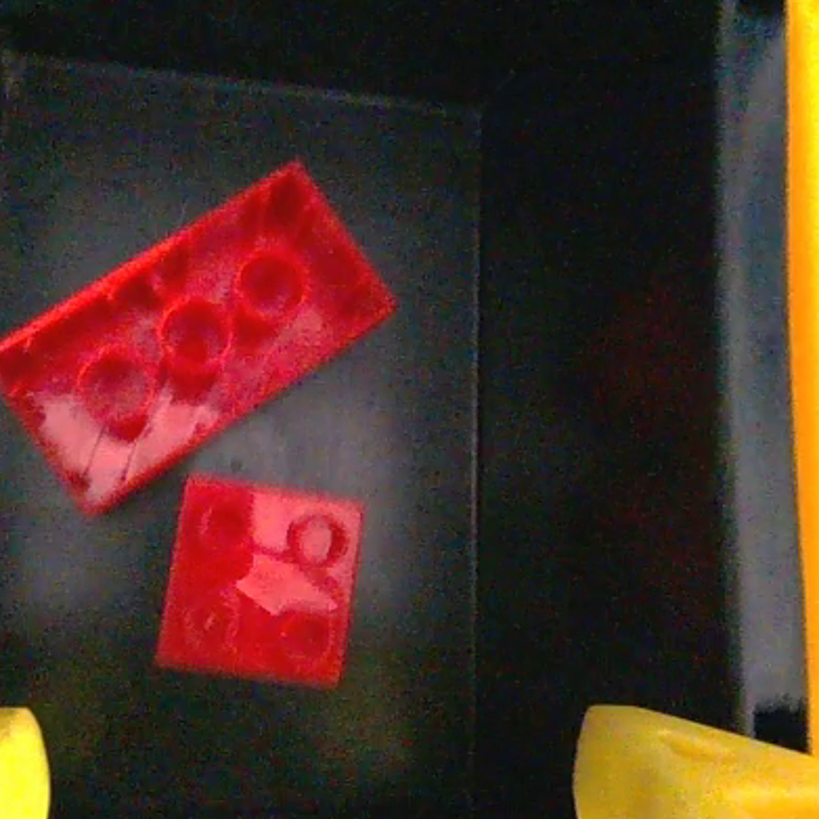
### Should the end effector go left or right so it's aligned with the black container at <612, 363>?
Right.

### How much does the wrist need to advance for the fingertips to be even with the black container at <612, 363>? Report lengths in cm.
4.3 centimeters.

